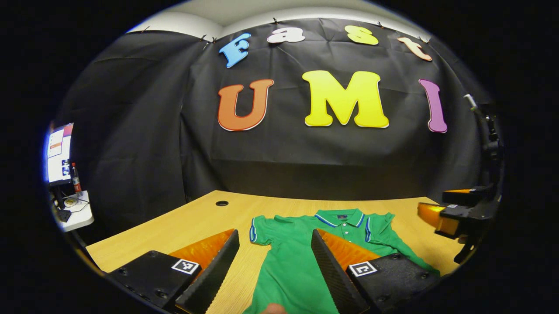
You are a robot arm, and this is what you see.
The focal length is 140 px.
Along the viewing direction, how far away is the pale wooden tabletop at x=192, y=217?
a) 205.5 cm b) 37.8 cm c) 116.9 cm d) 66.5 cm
b) 37.8 cm
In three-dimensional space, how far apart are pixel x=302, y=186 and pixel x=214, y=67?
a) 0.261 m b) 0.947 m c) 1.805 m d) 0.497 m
b) 0.947 m
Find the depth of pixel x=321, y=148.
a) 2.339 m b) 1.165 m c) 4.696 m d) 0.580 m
d) 0.580 m
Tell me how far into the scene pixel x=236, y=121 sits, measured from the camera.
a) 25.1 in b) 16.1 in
a) 25.1 in
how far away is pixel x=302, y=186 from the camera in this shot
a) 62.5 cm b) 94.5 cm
a) 62.5 cm
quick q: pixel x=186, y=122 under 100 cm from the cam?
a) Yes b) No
a) Yes
